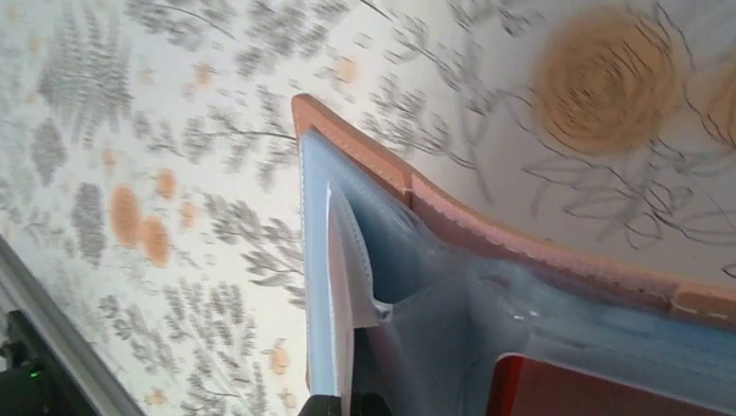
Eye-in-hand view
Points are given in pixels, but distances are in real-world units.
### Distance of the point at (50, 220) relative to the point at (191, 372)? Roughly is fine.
about 22 cm

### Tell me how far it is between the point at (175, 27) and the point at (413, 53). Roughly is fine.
about 16 cm

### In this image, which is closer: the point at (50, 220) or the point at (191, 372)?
the point at (191, 372)

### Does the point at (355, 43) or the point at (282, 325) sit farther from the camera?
the point at (282, 325)

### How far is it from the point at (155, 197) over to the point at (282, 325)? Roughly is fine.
about 13 cm

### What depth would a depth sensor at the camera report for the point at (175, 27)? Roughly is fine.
about 28 cm

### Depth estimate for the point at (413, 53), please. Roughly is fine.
about 19 cm

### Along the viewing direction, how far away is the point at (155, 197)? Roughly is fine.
about 31 cm

